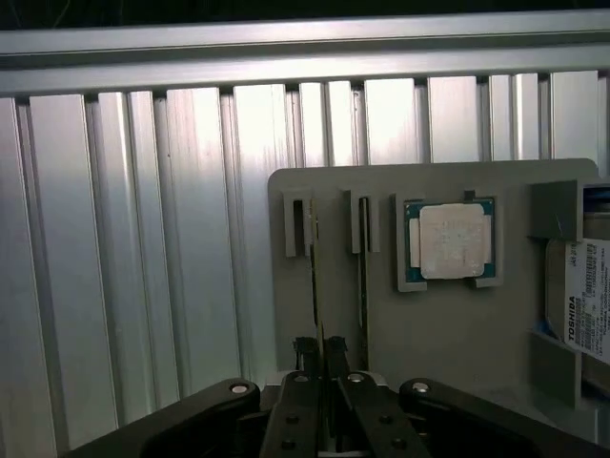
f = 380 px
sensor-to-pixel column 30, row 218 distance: 22.5 centimeters
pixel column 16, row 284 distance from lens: 22.7 centimeters
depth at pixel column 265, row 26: 22.3 centimeters
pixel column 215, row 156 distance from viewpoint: 22.9 centimeters
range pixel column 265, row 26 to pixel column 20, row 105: 15.5 centimeters
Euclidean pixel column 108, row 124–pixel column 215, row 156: 6.7 centimeters
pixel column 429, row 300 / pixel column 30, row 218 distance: 24.8 centimeters
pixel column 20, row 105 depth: 22.3 centimeters
